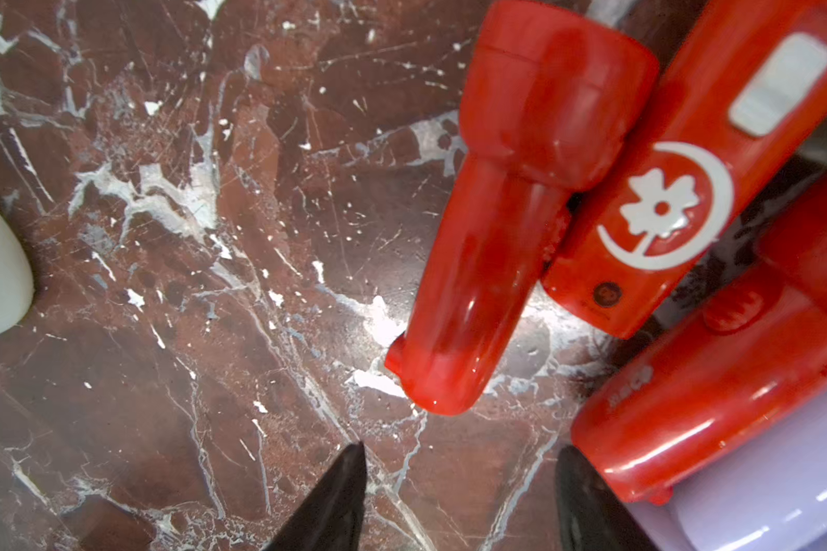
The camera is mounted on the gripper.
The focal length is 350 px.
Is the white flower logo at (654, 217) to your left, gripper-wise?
no

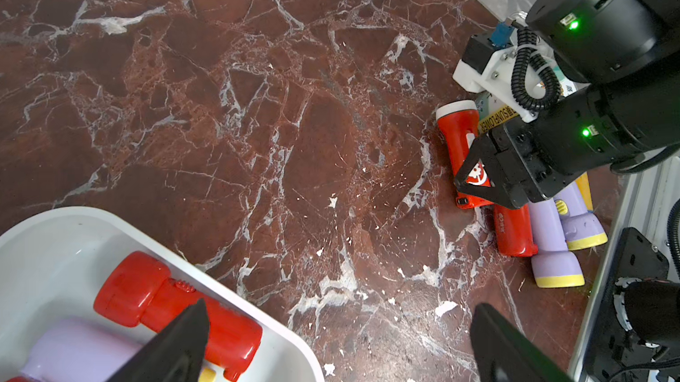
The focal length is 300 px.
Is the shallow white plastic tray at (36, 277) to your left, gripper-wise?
yes

